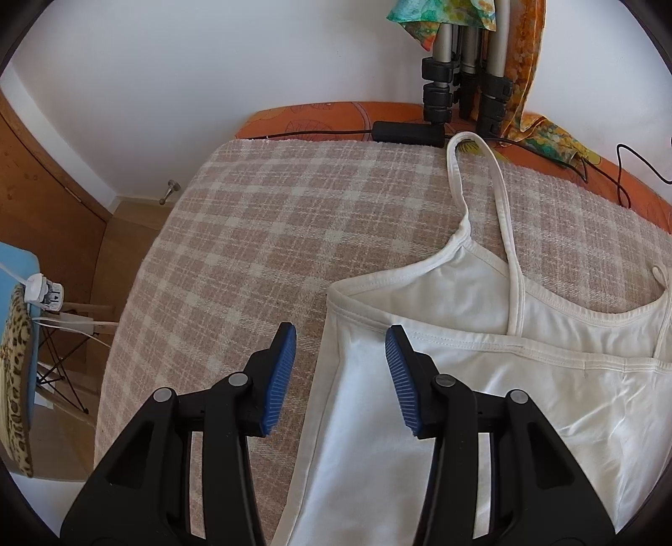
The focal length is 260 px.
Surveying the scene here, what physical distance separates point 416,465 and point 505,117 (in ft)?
0.894

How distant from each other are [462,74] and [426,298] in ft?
0.634

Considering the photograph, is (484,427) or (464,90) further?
(464,90)

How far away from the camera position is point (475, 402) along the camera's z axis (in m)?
0.062

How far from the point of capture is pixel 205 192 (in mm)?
247

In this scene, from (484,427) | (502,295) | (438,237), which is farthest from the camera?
(438,237)

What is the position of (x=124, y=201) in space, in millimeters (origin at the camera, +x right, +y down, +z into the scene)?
(-1104, -329, 980)

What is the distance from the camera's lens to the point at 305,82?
0.263m

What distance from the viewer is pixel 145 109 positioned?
1.179 ft

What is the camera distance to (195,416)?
63mm

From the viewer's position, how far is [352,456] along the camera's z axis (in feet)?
0.364

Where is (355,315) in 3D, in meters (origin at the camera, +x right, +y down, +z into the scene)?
(0.010, 0.028, 0.142)

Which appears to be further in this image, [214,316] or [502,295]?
[214,316]

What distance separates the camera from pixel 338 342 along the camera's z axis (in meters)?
0.139

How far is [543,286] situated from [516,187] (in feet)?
0.280

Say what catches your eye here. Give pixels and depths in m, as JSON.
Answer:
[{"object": "tripod", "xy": [462, 63], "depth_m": 0.145}]

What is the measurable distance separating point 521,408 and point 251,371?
9.1 cm

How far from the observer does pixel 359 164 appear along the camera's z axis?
0.687 feet
